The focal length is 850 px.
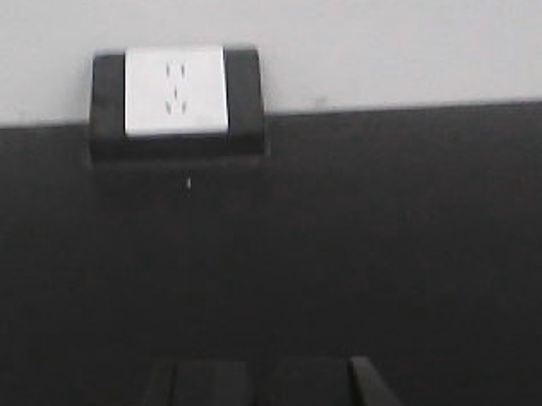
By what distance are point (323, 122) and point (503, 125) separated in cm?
16.2

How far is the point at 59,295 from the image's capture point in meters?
0.560

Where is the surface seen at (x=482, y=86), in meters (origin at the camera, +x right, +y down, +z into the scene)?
(0.201, -0.111, 0.804)

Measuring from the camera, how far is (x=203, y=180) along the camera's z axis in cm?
68.8

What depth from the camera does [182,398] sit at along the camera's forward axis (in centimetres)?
10.7

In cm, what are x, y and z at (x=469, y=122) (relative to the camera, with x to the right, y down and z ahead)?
(18.0, -7.4, 77.3)

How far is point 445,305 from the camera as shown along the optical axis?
54.1 cm

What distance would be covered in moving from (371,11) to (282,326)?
35.1cm

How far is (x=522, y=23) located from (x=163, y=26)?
0.325 metres

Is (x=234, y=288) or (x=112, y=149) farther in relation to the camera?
(x=112, y=149)

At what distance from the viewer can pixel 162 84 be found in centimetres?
73.1

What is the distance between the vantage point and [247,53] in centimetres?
75.3

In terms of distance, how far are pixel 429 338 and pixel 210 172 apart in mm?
261

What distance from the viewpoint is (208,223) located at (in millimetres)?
631

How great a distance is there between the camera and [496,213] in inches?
25.07

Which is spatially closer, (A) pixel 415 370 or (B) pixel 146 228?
(A) pixel 415 370

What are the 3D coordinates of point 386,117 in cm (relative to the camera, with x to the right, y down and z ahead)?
(10.8, -8.0, 78.8)

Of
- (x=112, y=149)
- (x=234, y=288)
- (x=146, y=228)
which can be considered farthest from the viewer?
(x=112, y=149)

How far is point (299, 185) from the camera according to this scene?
68.0 cm

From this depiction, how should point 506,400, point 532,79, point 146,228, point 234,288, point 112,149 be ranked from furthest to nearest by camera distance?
point 532,79 > point 112,149 > point 146,228 > point 234,288 > point 506,400

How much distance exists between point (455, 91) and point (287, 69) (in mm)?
163

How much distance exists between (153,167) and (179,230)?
105 mm

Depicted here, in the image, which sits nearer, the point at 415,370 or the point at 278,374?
the point at 278,374
